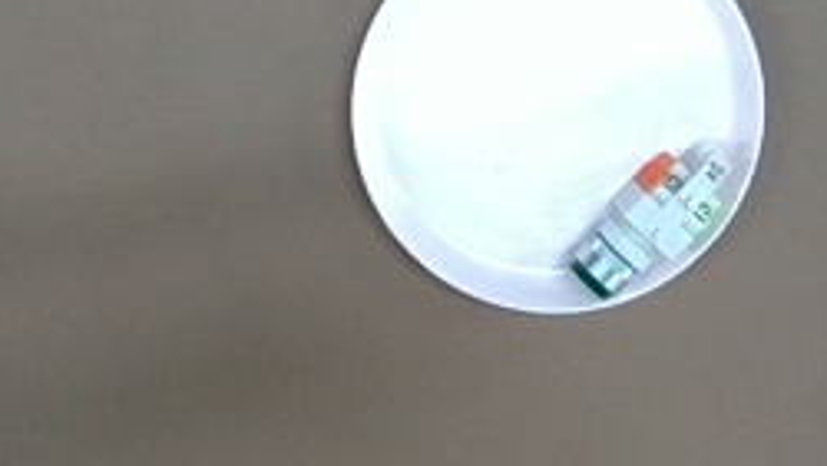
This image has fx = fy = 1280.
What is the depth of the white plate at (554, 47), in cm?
58.1
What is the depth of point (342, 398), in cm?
60.9
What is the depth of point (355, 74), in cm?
57.6
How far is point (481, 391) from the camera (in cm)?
60.7
